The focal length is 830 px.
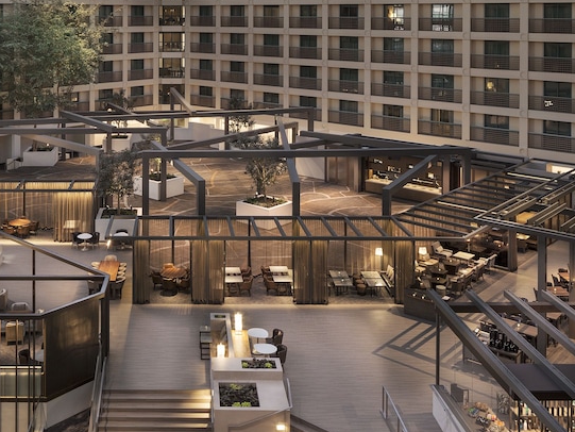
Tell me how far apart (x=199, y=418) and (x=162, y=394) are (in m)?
1.16

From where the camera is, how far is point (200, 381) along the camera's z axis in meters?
19.1

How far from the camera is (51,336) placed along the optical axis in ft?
55.9

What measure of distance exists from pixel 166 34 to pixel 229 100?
738 centimetres

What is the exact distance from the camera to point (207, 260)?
2460 centimetres

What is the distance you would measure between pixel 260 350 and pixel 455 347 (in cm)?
597

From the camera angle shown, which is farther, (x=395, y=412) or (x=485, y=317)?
(x=485, y=317)

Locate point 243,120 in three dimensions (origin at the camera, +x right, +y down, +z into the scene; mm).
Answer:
(-2495, -5448, 47147)

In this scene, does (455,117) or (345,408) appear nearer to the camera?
(345,408)

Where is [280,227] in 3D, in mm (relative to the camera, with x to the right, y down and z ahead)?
(-254, 350, 26496)

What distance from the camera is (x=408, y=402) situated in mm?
18608

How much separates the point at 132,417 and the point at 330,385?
15.3 ft

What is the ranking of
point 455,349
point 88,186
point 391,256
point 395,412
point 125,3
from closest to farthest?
1. point 395,412
2. point 455,349
3. point 391,256
4. point 88,186
5. point 125,3

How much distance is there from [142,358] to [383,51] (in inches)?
1239

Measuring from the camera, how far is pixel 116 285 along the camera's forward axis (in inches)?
971

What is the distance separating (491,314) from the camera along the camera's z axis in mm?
16102

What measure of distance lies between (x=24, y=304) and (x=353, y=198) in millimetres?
22310

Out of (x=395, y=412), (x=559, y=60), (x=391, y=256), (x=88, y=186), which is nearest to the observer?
(x=395, y=412)

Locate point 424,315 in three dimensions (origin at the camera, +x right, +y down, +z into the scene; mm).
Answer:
(3820, 2783, 24121)

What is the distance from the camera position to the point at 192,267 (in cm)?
2463

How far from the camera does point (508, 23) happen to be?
1680 inches

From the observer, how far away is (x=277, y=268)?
26024 millimetres

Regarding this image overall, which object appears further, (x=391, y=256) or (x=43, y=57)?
(x=43, y=57)
